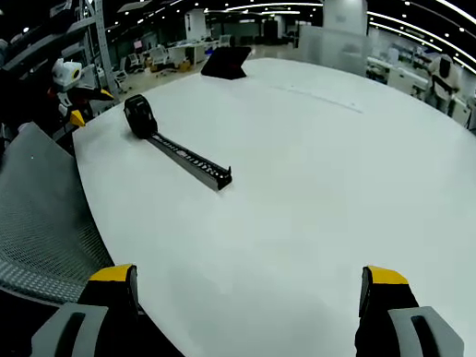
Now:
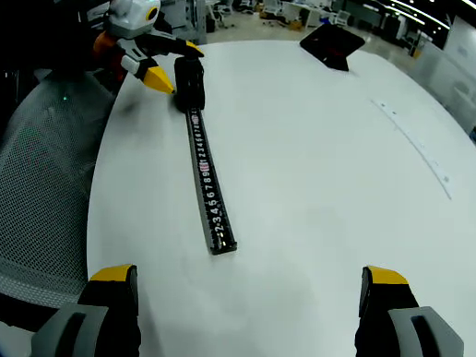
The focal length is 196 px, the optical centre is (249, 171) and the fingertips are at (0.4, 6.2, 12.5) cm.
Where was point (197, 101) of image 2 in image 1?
[152, 127]
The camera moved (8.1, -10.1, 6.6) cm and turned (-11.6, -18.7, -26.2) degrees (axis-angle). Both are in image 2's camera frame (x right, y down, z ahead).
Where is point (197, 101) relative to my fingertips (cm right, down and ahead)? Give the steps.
In image 1: (152, 127)
Lens distortion: too large to triangulate
Depth by eye ≈ 30.2 cm
Right of the camera ≈ -8.5 cm
Down from the camera ≈ -11.5 cm
From the fingertips = (right, down, depth) - fingertips = (-8.5, -11.5, 30.2) - (0.4, 6.2, 12.5) = (-8.9, -17.7, 17.7) cm
Between the fingers? no
